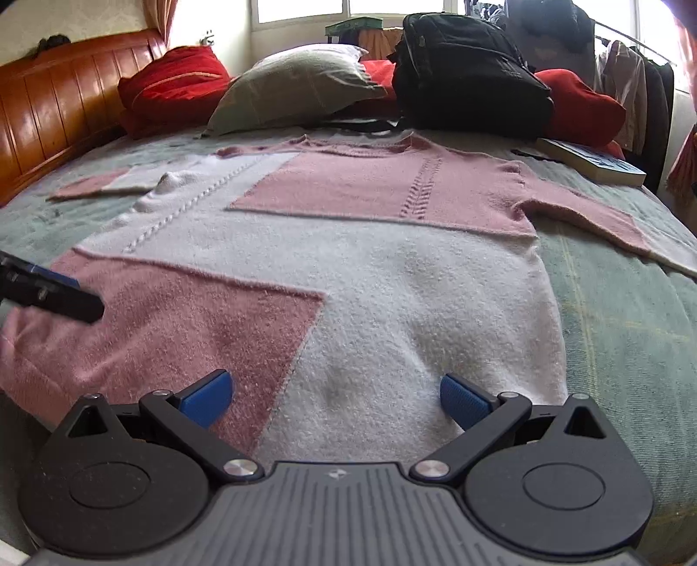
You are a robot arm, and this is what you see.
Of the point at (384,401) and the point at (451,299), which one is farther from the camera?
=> point at (451,299)
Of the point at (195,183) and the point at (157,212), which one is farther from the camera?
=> point at (195,183)
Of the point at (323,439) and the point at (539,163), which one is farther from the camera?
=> point at (539,163)
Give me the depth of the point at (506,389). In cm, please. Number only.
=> 13.9
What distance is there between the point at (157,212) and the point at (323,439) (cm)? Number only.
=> 30.8
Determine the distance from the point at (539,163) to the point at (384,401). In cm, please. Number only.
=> 53.6
